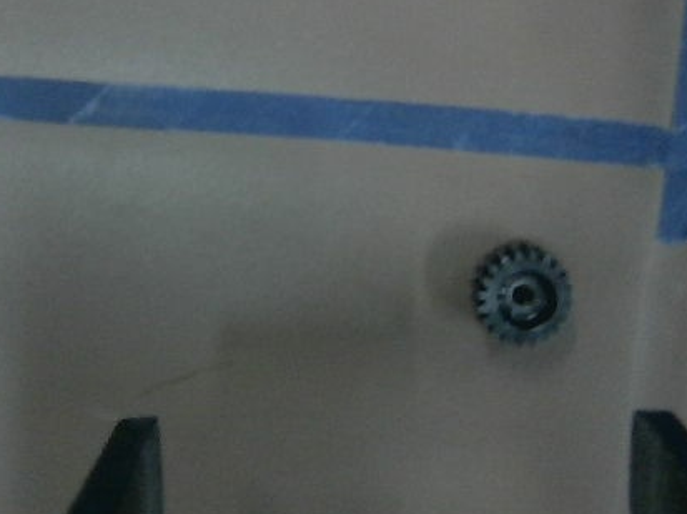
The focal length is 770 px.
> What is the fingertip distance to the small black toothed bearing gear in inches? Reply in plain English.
1.8 inches, roughly.
